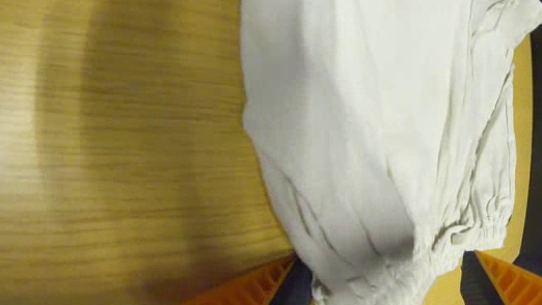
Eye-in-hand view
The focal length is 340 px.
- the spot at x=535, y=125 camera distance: 16.7 inches
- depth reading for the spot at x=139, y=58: 3.9 inches
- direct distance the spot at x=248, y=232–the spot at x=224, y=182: 1.0 inches
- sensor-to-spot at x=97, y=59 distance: 3.6 inches
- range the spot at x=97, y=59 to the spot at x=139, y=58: 0.6 inches
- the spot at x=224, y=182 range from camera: 4.9 inches
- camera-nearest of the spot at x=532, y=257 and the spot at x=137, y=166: the spot at x=137, y=166
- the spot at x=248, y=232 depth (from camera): 5.2 inches
